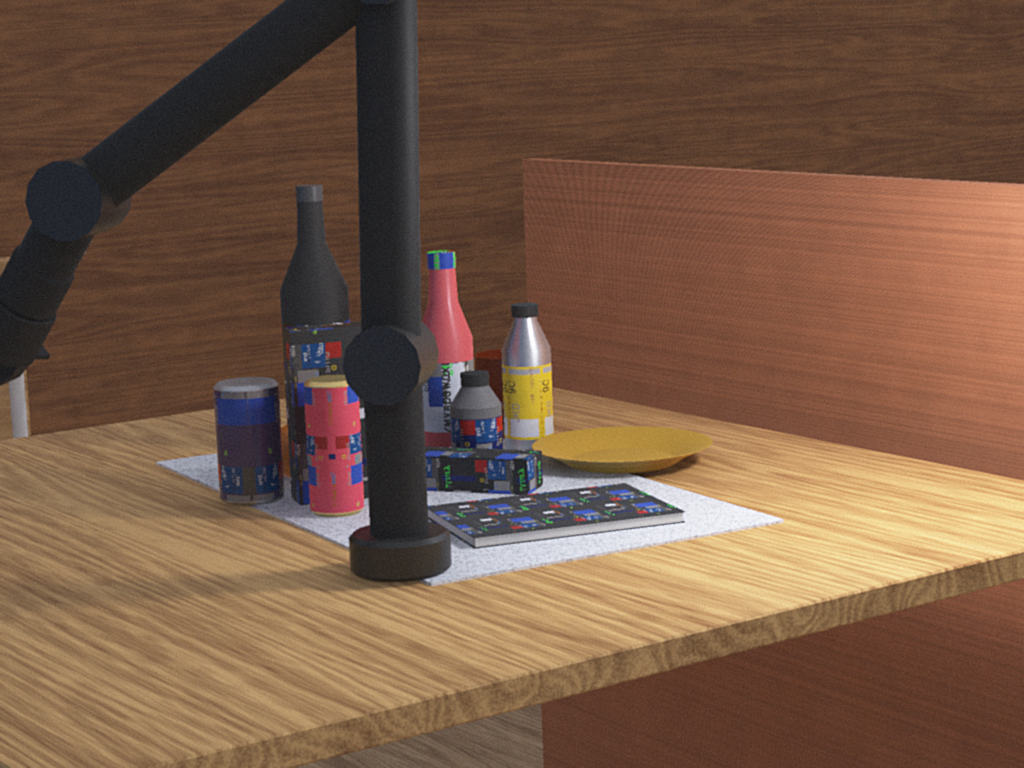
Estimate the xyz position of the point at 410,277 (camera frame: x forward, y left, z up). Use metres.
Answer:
(1.826, 0.086, 0.091)

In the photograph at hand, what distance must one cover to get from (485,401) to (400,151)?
1.584 ft

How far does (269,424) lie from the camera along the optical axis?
2.158m

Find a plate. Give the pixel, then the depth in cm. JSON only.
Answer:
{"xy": [622, 448], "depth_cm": 236.4}

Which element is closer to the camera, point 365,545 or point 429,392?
point 365,545

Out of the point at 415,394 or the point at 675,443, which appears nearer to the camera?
the point at 415,394

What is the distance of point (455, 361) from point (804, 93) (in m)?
3.750

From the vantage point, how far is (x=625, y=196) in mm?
2812

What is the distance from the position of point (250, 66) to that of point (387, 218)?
0.170m

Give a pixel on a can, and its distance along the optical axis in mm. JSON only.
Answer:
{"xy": [333, 447], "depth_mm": 2084}

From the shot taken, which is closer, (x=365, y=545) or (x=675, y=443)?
(x=365, y=545)

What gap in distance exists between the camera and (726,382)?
2692 mm

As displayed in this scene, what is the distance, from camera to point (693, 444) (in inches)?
91.39

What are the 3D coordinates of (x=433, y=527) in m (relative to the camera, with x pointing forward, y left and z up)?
(1.892, 0.069, -0.126)

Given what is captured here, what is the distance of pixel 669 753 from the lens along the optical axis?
288.6 cm

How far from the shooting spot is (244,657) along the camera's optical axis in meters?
1.652

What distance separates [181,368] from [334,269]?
8.405 ft

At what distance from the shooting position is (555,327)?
297.7 cm

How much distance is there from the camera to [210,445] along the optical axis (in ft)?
8.212
